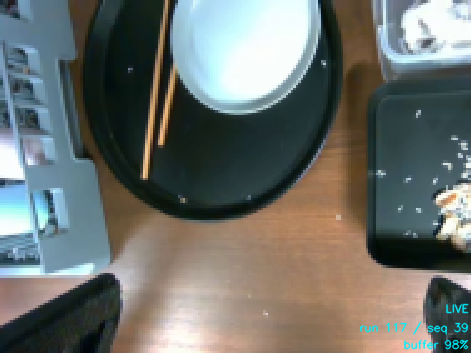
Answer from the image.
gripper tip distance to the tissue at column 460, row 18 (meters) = 0.314
